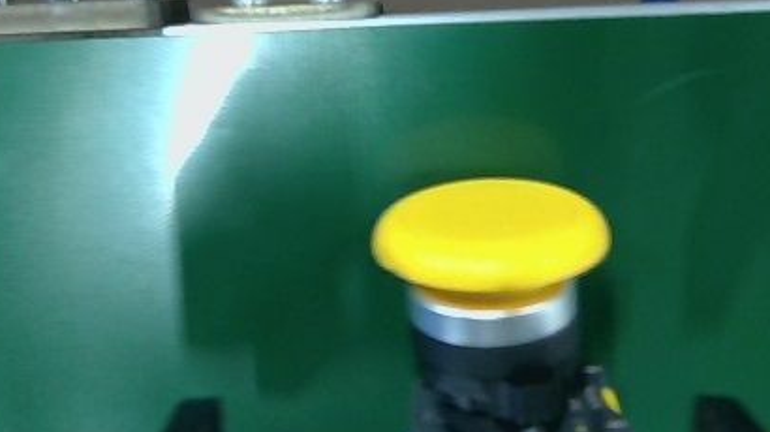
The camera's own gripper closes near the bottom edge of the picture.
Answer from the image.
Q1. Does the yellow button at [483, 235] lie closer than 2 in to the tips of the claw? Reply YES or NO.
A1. YES.

